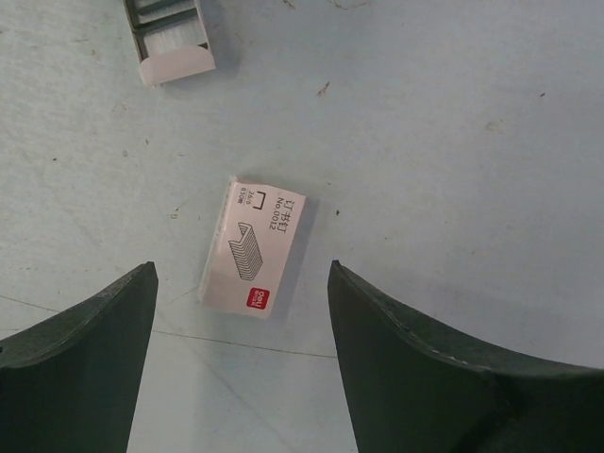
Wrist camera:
Measure the width of the small cardboard staple box from the image. Answer: 3.1 cm or so.
At what distance from the camera does the small cardboard staple box appear? Answer: 16.2 cm or so.
How long would the small cardboard staple box be if I held it up to a ruler? Answer: Looks like 5.3 cm.
